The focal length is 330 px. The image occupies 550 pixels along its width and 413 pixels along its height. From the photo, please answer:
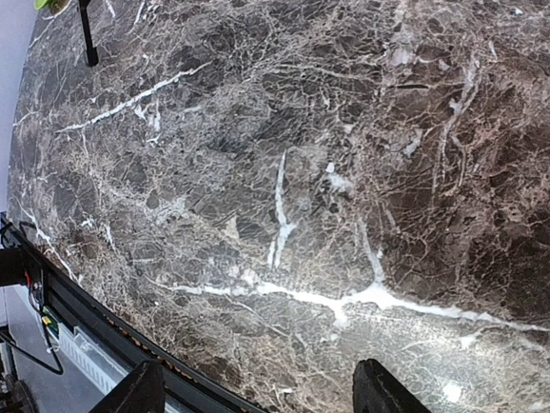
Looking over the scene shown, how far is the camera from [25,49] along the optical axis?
0.49 meters

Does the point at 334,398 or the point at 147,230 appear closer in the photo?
the point at 334,398

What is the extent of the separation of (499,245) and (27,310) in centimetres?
66.5

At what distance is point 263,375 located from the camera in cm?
20.7

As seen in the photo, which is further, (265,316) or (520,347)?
(265,316)

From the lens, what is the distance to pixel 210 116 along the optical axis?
8.86 inches

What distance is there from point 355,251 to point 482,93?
111 mm

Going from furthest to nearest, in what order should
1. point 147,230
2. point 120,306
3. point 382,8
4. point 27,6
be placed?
1. point 27,6
2. point 120,306
3. point 147,230
4. point 382,8

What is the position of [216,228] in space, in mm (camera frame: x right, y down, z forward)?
(-41, 16, 224)

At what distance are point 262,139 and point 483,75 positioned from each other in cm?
13.8

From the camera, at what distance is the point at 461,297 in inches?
5.79

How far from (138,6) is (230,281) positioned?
0.29m

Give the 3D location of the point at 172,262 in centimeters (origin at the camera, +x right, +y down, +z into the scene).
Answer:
(-8.1, 4.4, 24.6)

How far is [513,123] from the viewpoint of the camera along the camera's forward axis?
0.13m

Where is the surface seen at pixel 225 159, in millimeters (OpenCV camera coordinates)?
(-33, -32, 219)

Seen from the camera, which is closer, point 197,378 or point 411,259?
point 411,259

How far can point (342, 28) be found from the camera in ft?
0.58

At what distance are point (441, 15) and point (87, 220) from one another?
36.6cm

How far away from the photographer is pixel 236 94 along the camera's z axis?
214mm

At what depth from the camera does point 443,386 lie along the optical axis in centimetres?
14.8

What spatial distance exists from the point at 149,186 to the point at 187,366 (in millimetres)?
156

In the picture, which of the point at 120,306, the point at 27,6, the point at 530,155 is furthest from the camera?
the point at 27,6

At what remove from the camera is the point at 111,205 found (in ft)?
0.95
